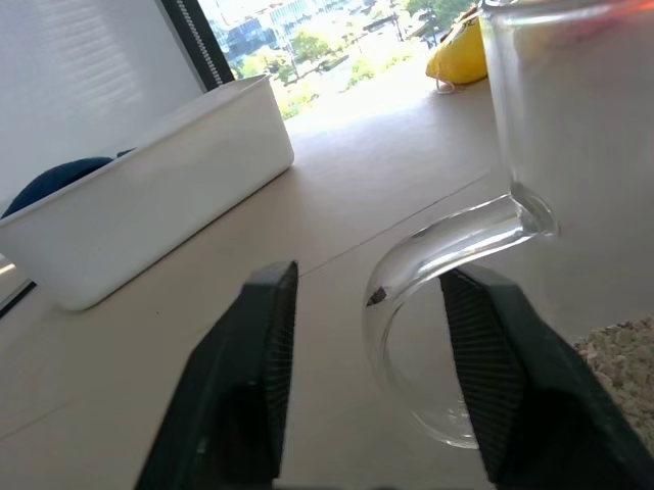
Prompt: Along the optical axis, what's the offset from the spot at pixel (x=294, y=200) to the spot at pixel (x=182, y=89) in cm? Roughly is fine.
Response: 32

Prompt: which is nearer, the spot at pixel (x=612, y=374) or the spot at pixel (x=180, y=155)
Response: spot at pixel (x=612, y=374)

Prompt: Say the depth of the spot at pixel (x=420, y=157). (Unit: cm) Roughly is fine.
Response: 30

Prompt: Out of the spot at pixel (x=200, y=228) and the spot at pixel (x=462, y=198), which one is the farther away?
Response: spot at pixel (x=200, y=228)

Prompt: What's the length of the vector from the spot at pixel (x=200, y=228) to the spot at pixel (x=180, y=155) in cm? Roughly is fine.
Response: 6

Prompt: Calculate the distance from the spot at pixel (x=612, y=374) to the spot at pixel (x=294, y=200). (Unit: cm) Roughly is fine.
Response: 26

